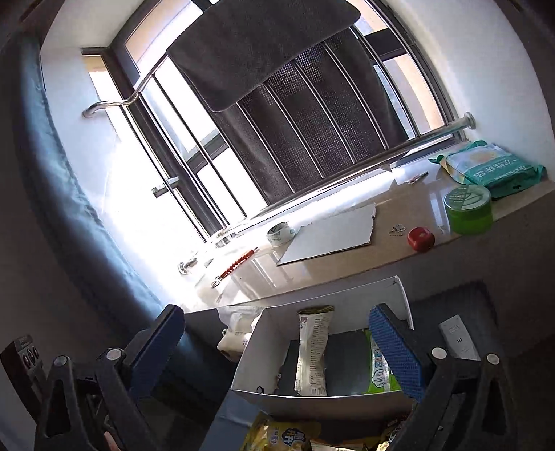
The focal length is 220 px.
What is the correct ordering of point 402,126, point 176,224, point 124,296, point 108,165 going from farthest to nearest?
point 176,224
point 108,165
point 402,126
point 124,296

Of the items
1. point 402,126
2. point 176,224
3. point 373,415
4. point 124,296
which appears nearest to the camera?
point 373,415

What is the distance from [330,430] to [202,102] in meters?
1.007

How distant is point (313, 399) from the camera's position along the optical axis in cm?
21.2

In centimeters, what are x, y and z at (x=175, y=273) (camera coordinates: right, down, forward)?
(-39.8, 18.4, 79.9)

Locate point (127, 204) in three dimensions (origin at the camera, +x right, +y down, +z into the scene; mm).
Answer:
(-564, -89, 708)

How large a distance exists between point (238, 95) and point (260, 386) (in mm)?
826

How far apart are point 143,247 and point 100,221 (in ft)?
0.652

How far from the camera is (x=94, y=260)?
47.9 cm

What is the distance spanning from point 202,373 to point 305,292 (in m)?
0.511

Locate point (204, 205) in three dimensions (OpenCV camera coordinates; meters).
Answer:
(-0.363, -0.101, 1.072)

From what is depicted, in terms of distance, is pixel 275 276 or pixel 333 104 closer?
pixel 275 276

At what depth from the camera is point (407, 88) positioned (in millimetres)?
562

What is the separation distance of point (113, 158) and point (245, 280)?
728mm

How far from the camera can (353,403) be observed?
0.194 metres

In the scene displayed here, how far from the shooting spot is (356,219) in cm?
58.0

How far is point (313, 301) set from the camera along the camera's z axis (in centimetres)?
40.2

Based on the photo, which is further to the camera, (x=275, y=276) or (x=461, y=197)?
(x=275, y=276)

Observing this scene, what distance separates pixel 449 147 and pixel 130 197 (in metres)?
1.240

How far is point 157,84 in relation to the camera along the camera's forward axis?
73.6 cm

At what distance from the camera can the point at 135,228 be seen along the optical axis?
0.701 m

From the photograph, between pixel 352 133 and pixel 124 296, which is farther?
pixel 352 133

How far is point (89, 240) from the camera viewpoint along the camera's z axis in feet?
1.577
